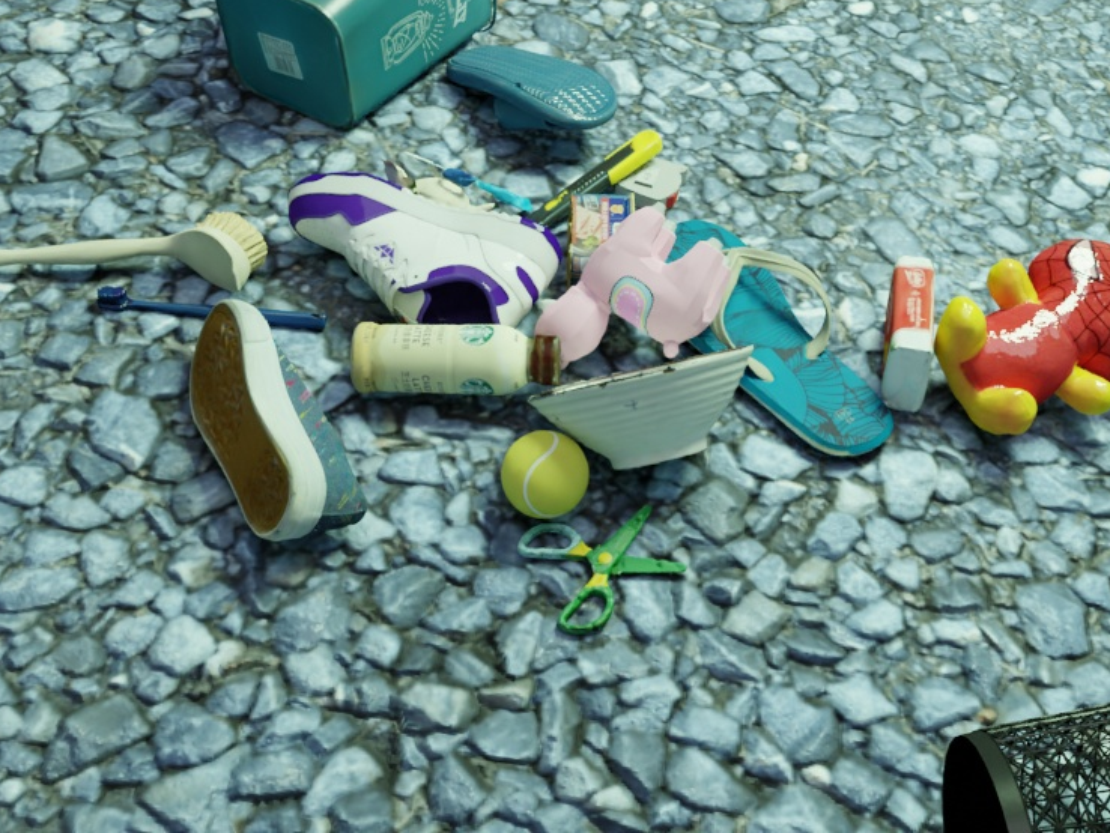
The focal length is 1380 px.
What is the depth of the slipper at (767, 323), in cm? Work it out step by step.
Edge pixels: (675, 243), (892, 429)
True size across the view ≈ 24.3 cm
Size in the image = √((892 - 675)² + (429 - 243)²) = 286 px
Depth = focal length × true size / size in the image = 1380 × 24.3 / 286 = 117.3 cm
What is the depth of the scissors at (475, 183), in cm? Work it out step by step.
Edge pixels: (436, 166), (533, 209)
True size across the view ≈ 9.6 cm
Size in the image = √((533 - 436)² + (209 - 166)²) = 106 px
Depth = focal length × true size / size in the image = 1380 × 9.6 / 106 = 125.0 cm
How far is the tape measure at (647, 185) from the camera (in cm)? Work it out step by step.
Edge pixels: (619, 184), (682, 184)
True size across the view ≈ 6.0 cm
Size in the image = 682 - 619 = 63 px
Depth = focal length × true size / size in the image = 1380 × 6.0 / 63 = 131.4 cm
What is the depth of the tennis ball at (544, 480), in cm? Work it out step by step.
Edge pixels: (544, 429), (544, 519)
True size across the view ≈ 6.7 cm
Size in the image = 519 - 429 = 90 px
Depth = focal length × true size / size in the image = 1380 × 6.7 / 90 = 102.7 cm
